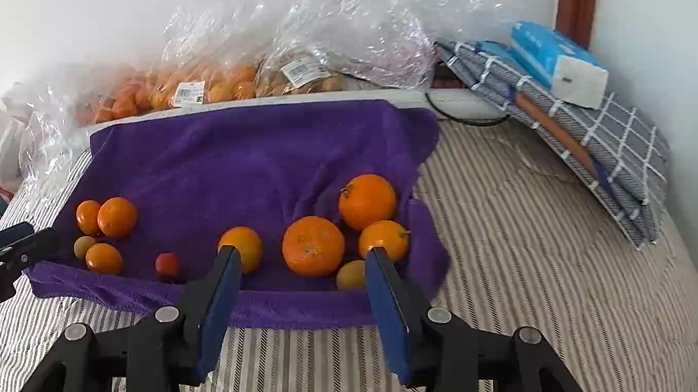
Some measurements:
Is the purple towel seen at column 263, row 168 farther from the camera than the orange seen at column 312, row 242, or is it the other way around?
The purple towel.

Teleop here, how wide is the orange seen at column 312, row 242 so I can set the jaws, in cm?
Approximately 4.1 centimeters.

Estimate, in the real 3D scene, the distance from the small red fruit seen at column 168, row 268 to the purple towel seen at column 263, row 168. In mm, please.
Approximately 128 millimeters.

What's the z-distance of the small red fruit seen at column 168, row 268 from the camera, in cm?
Approximately 21.9 centimeters.

